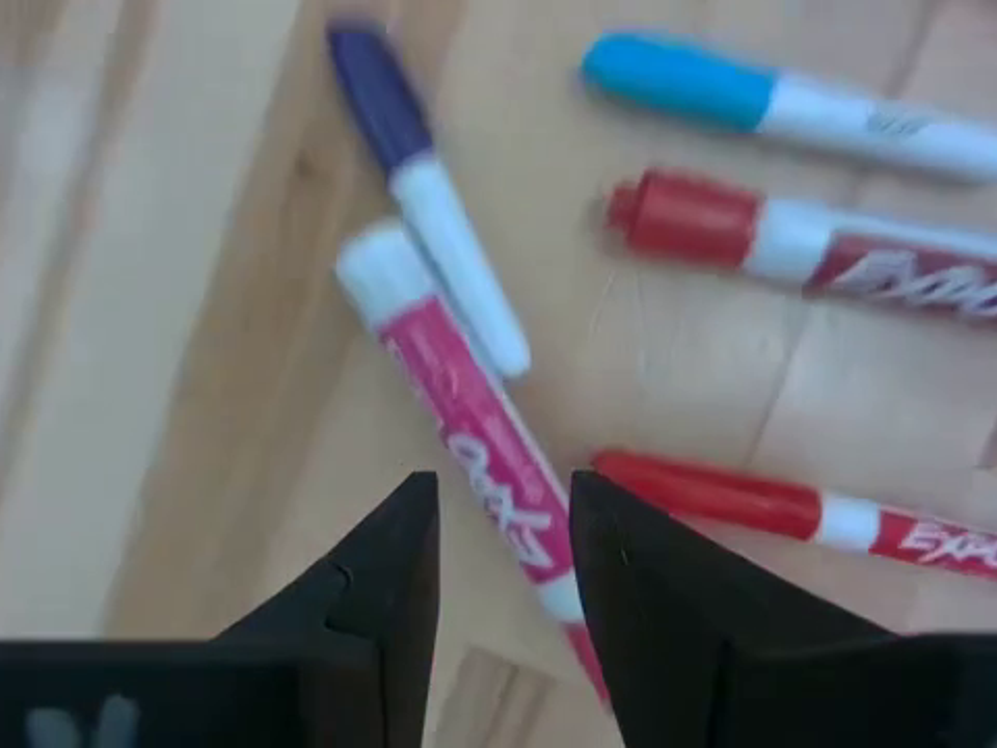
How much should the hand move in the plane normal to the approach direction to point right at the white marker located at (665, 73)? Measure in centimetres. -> Right by 3.5 cm, up by 6.6 cm.
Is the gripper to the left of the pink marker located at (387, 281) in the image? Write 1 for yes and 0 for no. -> 0
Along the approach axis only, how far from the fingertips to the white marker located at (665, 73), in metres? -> 0.054 m.
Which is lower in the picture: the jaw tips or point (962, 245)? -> The jaw tips.
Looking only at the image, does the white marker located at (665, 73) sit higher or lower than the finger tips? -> Higher.
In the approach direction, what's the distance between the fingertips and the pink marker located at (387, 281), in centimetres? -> 4.2 cm.
